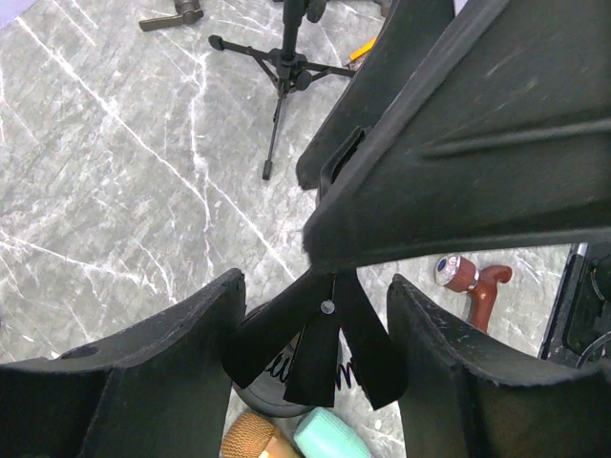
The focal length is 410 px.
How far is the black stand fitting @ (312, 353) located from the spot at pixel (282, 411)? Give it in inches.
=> About 10.7 inches.
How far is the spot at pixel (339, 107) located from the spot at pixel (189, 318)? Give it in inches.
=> About 4.2 inches.
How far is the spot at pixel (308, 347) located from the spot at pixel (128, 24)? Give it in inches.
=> About 20.5 inches.
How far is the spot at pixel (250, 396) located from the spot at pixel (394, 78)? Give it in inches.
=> About 12.1 inches.
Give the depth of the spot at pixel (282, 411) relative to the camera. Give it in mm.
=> About 370 millimetres.
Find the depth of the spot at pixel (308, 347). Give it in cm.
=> About 13.0 centimetres.
